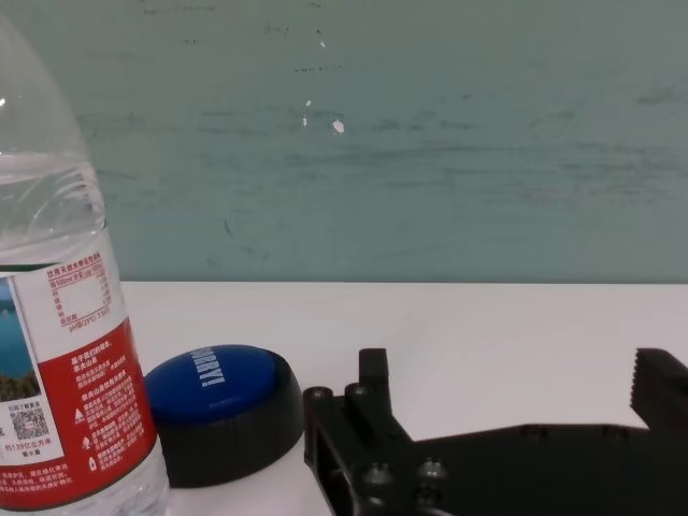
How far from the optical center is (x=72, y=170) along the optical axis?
215mm

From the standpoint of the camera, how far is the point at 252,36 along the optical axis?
477 millimetres

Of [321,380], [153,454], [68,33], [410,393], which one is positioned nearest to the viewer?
[153,454]

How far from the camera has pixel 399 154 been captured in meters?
0.478

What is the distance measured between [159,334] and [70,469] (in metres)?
0.241

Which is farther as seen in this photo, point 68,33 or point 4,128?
point 68,33

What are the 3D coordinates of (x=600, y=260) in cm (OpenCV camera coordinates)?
(17.7, -0.4, 47.0)

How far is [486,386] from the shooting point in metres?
0.352

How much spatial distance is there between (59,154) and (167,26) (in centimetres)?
31.8

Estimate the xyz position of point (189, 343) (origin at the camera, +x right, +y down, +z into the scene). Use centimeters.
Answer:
(-11.1, 5.2, 44.2)

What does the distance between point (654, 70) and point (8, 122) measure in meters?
0.375

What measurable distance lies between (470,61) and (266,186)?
182 mm

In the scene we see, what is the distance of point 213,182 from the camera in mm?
527

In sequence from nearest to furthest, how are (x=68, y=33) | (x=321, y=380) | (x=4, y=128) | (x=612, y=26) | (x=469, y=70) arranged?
(x=4, y=128) < (x=321, y=380) < (x=612, y=26) < (x=469, y=70) < (x=68, y=33)

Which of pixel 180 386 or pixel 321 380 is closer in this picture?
pixel 180 386

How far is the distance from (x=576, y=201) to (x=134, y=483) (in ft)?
1.126

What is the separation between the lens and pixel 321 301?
1.610 feet

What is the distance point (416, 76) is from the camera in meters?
0.455

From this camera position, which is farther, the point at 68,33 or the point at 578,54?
the point at 68,33

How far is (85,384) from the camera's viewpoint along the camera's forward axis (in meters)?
0.223

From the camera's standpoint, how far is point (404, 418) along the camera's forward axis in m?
0.329

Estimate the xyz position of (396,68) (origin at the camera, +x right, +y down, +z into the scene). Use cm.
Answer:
(3.0, -13.9, 45.7)

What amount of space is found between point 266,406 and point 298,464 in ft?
0.103
